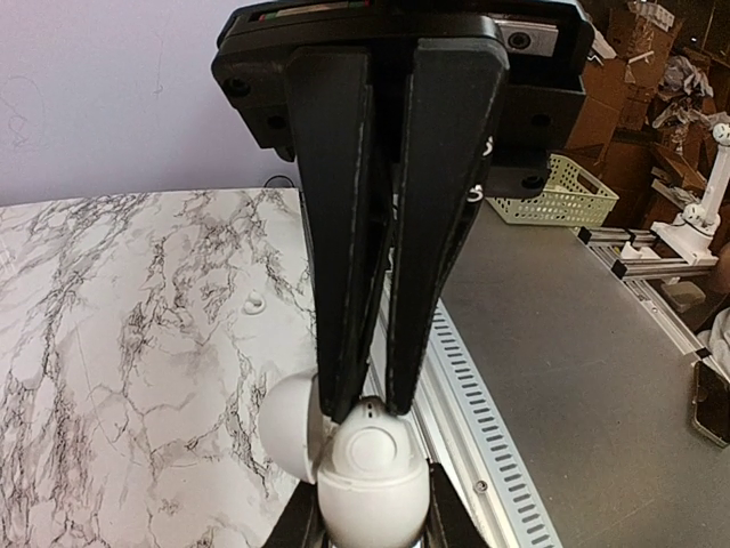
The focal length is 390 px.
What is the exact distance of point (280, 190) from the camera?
660 millimetres

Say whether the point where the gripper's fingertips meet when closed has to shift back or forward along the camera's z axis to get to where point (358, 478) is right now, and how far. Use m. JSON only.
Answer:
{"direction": "back", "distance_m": 0.026}

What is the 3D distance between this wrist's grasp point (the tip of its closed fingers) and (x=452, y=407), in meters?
0.28

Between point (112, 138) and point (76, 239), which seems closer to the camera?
point (76, 239)

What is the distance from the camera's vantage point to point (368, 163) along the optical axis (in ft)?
0.24

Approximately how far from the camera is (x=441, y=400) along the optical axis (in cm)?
36.0

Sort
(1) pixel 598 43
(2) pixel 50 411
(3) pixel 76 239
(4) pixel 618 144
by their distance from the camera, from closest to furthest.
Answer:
(2) pixel 50 411
(3) pixel 76 239
(1) pixel 598 43
(4) pixel 618 144

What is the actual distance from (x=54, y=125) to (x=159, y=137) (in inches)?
8.85

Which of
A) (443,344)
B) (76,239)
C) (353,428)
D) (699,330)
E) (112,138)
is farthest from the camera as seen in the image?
(699,330)

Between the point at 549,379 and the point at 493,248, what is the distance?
26.2 centimetres

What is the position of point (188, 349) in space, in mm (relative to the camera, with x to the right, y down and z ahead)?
(-188, 70, 362)

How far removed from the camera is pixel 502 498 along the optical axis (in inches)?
11.17

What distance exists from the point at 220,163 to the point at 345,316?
0.68 meters

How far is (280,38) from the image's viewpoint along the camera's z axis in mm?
78

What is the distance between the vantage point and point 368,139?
74mm

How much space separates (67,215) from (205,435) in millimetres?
511

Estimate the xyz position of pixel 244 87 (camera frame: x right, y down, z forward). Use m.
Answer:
(-0.034, -0.052, 0.091)

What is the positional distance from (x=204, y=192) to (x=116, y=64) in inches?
11.42

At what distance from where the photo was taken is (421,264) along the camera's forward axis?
2.82 inches

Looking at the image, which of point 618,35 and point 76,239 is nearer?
point 76,239

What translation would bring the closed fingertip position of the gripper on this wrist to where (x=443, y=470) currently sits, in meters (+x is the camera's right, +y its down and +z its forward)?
(0.017, -0.006, -0.005)

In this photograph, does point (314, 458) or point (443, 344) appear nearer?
point (314, 458)

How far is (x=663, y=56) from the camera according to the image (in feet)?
6.14

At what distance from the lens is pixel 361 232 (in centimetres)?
7.4

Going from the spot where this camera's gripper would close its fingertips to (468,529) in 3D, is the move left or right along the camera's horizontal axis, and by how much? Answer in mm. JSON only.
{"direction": "right", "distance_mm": 18}

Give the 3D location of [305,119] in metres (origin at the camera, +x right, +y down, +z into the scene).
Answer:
(-0.014, -0.034, 0.075)
